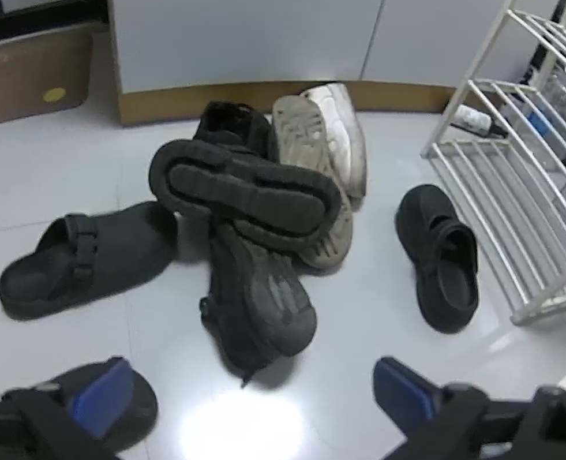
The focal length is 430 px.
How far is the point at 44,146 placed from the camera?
76.0 centimetres

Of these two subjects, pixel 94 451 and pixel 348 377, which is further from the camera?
pixel 348 377

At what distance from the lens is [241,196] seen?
1.825ft

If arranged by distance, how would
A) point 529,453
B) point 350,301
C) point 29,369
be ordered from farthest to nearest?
point 350,301 > point 29,369 > point 529,453

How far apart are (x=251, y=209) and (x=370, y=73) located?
49.4 cm

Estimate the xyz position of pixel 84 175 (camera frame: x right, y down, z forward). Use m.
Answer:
(-0.364, -0.105, 0.728)

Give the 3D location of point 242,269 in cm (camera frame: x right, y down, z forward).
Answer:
(-5.4, 5.2, 56.1)

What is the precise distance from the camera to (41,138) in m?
0.771

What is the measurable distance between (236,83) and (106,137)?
27.9 cm

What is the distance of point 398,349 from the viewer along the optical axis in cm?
61.6

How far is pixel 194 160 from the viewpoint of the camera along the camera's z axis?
0.545 m

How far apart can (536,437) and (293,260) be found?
619 mm

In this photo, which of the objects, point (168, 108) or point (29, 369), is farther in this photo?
point (168, 108)

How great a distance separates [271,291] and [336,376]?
16.4 centimetres

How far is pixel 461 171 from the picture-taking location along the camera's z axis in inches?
35.71

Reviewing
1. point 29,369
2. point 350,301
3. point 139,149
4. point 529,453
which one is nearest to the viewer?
point 529,453

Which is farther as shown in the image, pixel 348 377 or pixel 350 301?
pixel 350 301

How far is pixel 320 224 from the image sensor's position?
598mm

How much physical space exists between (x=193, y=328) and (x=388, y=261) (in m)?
0.344

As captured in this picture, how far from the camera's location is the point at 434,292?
24.80 inches

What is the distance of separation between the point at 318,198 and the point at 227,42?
1.193 ft

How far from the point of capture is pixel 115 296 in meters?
0.593

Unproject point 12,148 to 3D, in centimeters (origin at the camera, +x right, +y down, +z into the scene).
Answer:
(-55.2, -17.9, 74.6)
